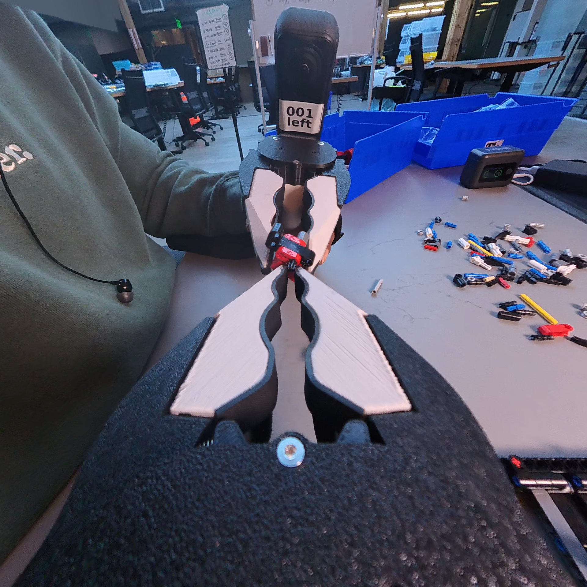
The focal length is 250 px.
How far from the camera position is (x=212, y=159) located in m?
3.399

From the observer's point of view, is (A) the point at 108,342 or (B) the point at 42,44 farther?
(B) the point at 42,44

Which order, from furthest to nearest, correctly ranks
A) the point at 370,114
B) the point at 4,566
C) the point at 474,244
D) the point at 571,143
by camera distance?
the point at 571,143, the point at 370,114, the point at 474,244, the point at 4,566

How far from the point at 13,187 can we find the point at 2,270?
6.5cm

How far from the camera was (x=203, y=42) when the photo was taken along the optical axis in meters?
1.820

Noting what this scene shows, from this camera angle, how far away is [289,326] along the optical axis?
0.830ft

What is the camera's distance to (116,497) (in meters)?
0.048

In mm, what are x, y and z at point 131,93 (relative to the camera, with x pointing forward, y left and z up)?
(2650, 1752, 2144)

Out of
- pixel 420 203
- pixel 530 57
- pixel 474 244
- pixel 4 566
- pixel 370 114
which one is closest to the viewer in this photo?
pixel 4 566

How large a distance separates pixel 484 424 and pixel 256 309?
0.187 meters

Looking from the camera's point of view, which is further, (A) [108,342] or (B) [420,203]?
(B) [420,203]

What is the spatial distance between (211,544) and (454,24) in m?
6.282

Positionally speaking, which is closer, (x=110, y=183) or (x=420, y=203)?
(x=110, y=183)

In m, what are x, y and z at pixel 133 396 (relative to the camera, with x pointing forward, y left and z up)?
(0.067, 0.043, -0.028)

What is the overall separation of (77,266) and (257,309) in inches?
7.50

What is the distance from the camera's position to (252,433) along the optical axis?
179 mm

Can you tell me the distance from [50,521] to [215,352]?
18.9 cm

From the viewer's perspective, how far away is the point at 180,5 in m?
4.613

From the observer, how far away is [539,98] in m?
0.553

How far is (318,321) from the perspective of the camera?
9.4cm

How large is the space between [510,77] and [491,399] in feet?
11.827

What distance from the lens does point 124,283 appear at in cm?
22.0

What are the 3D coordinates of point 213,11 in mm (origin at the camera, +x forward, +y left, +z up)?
(1732, 563, 1975)
